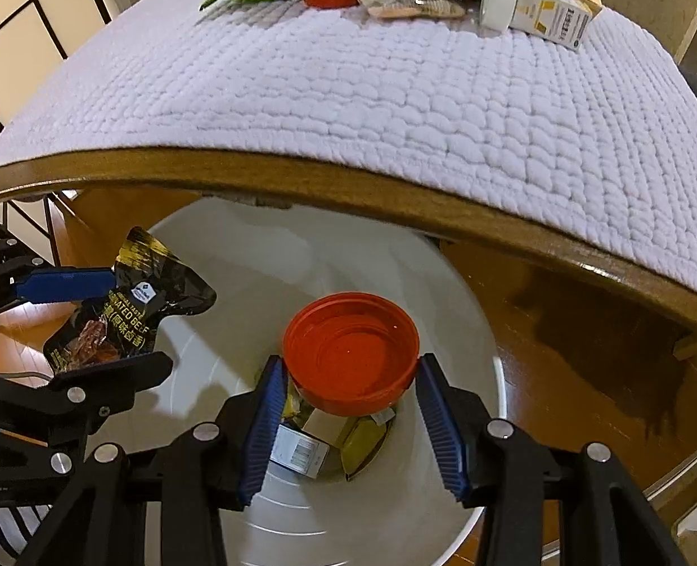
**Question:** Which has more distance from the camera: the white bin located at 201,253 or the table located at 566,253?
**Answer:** the white bin

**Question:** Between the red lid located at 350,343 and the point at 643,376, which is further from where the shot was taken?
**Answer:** the point at 643,376

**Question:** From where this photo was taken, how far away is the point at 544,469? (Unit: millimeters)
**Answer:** 61 mm

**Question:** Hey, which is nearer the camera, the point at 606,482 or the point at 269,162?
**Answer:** the point at 606,482

